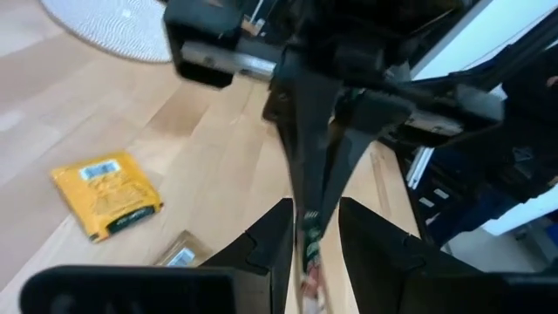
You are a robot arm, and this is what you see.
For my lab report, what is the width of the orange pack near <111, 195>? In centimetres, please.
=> roughly 6.5 centimetres
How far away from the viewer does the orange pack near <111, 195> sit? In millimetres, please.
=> roughly 244 millimetres
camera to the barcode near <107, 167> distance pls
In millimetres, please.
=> roughly 259 millimetres
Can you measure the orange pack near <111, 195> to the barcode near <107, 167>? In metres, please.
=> roughly 0.032 metres
